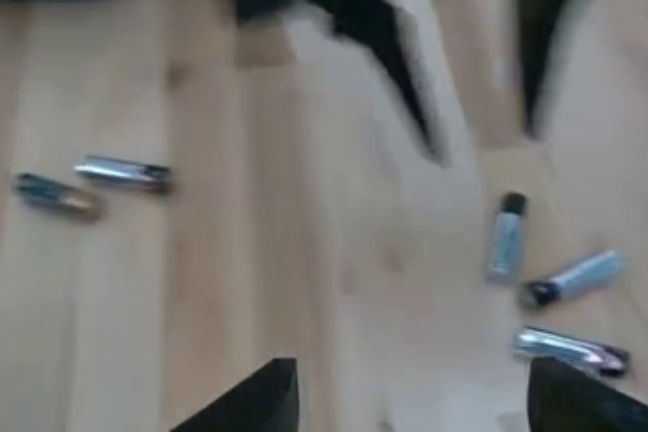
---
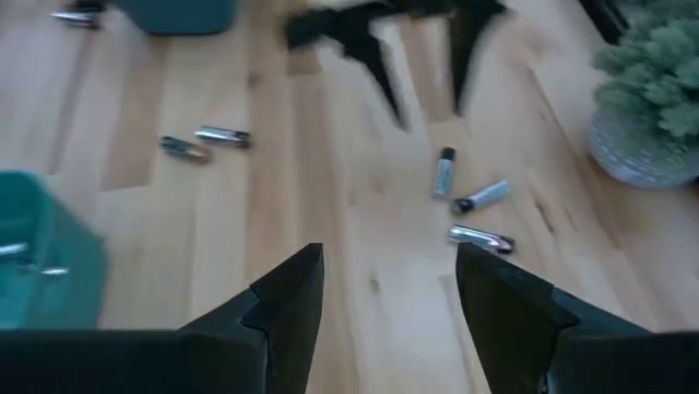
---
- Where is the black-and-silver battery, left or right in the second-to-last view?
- Left.
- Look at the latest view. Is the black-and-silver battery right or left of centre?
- Left.
